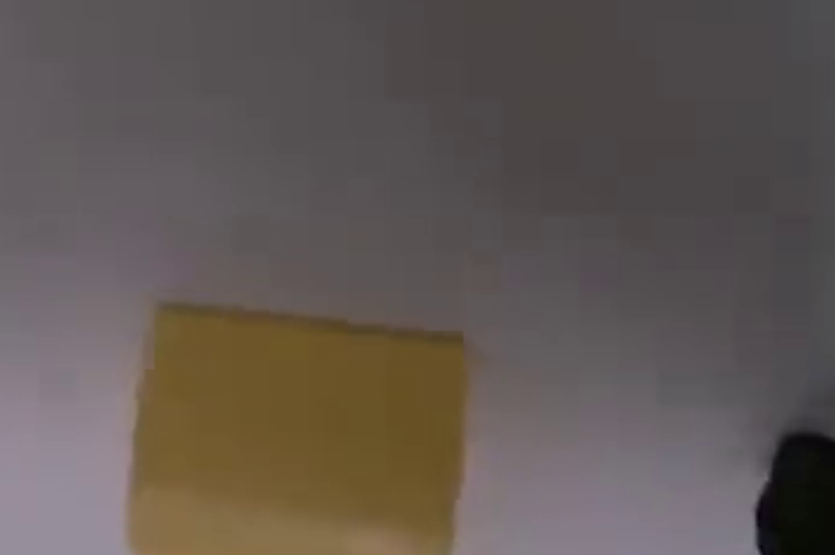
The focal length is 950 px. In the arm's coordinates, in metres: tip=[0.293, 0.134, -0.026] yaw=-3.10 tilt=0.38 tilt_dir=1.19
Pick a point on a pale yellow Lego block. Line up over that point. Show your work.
Pale yellow Lego block: pixel (298, 440)
Where the gripper would land: (318, 495)
Error right in the picture: about -0.003 m
Error up in the picture: about 0.007 m
Picture right, in the arm's axes = (cos(yaw), sin(yaw)) = (cos(-3.10), sin(-3.10)) = (-0.999, -0.042)
Picture up, in the arm's axes = (-sin(yaw), cos(yaw)) = (0.042, -0.999)
Move = error right * picture right + error up * picture up = -0.003 * (-0.999, -0.042) + 0.007 * (0.042, -0.999) = (0.003, -0.007) m
New position = tip + move = (0.293, 0.134) + (0.003, -0.007) = (0.296, 0.127) m
Length of the move = sqrt(0.003^2 + (-0.007)^2) = 0.008 m
Lined up to begin with (within 0.02 m)? 0.008 < 0.02, so yes
